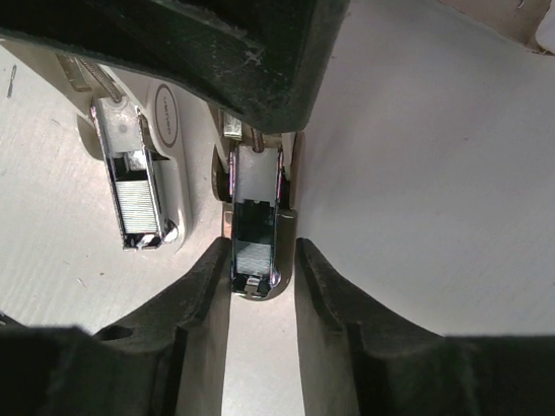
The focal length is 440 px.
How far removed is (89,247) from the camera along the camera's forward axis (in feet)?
0.575

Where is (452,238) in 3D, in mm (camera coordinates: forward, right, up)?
(161, 64, -11)

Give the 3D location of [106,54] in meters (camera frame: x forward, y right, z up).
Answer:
(0.067, -0.027, 0.024)

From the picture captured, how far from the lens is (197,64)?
73mm

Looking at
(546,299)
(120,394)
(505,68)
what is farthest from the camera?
(546,299)

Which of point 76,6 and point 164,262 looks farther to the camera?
point 164,262

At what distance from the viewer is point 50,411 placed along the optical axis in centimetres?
3.1

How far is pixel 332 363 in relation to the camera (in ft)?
0.229

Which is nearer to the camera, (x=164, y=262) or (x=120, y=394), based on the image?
(x=120, y=394)

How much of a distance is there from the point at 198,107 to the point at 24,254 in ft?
0.321

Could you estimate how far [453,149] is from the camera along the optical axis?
15.1 centimetres

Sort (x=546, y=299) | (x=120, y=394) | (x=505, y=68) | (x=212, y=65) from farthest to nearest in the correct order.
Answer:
(x=546, y=299), (x=505, y=68), (x=212, y=65), (x=120, y=394)

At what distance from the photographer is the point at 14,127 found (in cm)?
16.3

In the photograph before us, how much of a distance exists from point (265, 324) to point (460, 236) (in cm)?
8.2

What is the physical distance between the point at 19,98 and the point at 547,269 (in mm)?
205

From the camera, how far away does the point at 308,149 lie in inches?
6.13

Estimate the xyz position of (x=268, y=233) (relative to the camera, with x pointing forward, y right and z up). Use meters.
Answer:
(0.147, -0.003, -0.009)

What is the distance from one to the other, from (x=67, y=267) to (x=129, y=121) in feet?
0.252

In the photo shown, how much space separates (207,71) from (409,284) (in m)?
0.123

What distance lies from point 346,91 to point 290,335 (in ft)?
0.322

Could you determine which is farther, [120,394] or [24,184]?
[24,184]

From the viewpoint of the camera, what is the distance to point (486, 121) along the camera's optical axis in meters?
0.148

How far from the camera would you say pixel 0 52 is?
15.5 cm
